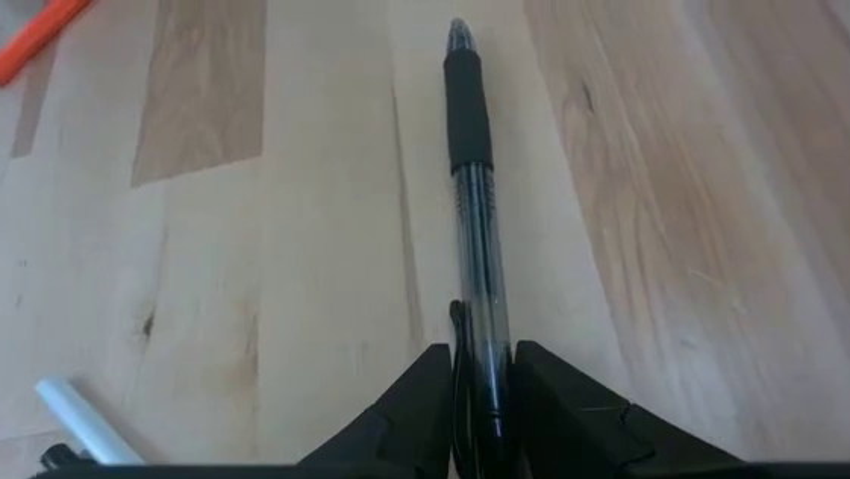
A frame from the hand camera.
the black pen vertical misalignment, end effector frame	0.9 centimetres down
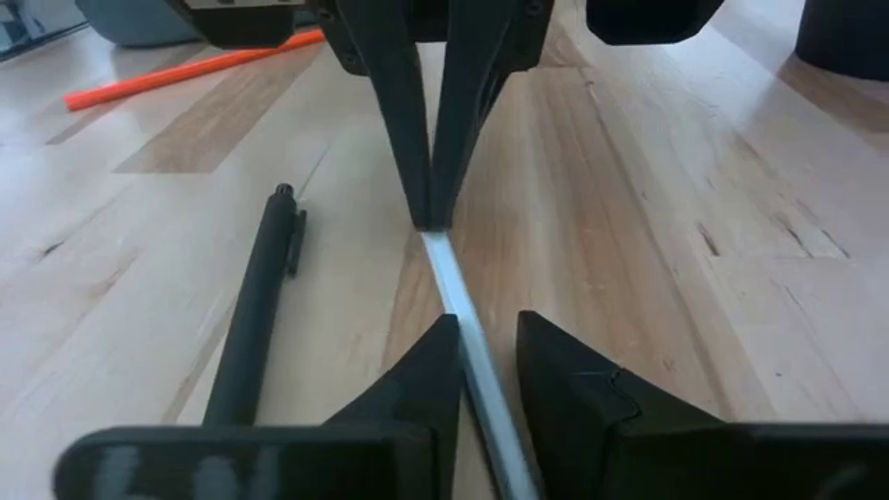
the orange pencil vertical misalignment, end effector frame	5.6 centimetres up
